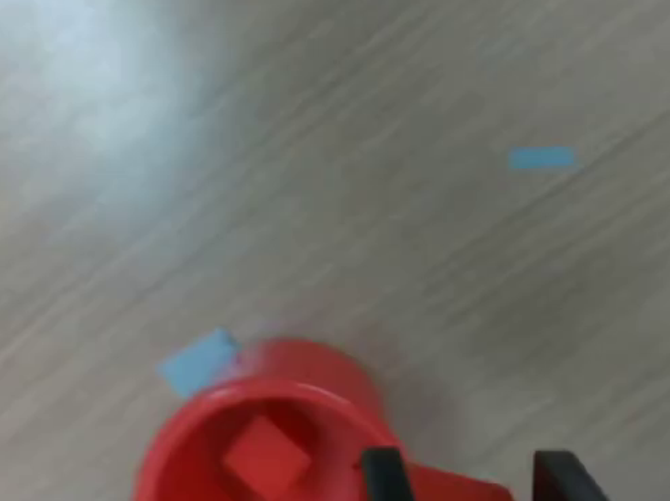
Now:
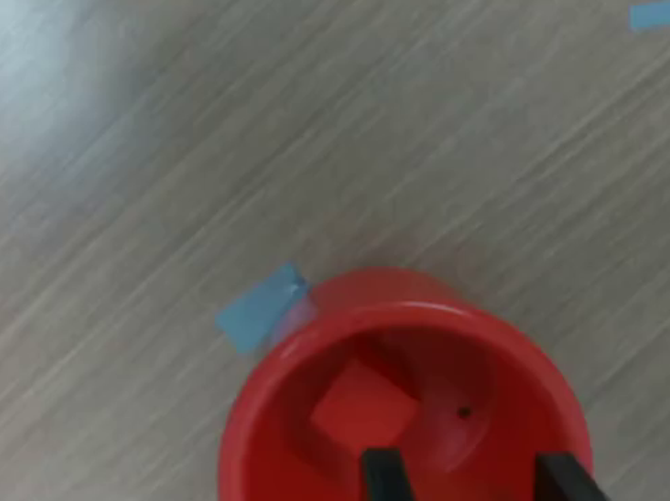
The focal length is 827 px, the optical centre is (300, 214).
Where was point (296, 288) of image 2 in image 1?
[228, 348]
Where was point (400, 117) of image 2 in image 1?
[323, 219]
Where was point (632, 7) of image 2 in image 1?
[515, 150]
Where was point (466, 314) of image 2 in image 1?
[332, 392]
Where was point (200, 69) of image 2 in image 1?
[166, 167]
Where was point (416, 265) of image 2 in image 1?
[328, 340]
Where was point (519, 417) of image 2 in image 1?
hidden
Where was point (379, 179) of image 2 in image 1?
[303, 268]
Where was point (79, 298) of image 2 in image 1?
[53, 340]
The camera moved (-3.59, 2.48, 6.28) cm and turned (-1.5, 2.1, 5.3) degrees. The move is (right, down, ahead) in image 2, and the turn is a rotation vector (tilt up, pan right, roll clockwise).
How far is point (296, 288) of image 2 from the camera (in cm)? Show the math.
Match in image 1: (228, 348)
Lens distortion: small
Corrected for the turn = (228, 348) rotated by (1.5, -2.1, -5.3) degrees = (209, 334)
Shift in x = 209 - 296 = -87 px
Pixels from centre = 209 - 300 = -91 px
Depth = (focal length * move right - pixels from centre * move ahead) / shift = (827 * (-3.59) - (-91) * 6.28) / (-87) = (-2968.93 - (-571.48)) / (-87) = -2397.45 / (-87) = 27.6 cm
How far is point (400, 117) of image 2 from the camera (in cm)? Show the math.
Match in image 1: (323, 219)
Lens distortion: small
Corrected for the turn = (323, 219) rotated by (1.5, -2.1, -5.3) degrees = (292, 197)
Shift in x = 292 - 400 = -108 px
Pixels from centre = 292 - 300 = -8 px
Depth = (focal length * move right - pixels from centre * move ahead) / shift = (827 * (-3.59) - (-8) * 6.28) / (-108) = (-2968.93 - (-50.24)) / (-108) = -2918.69 / (-108) = 27.0 cm
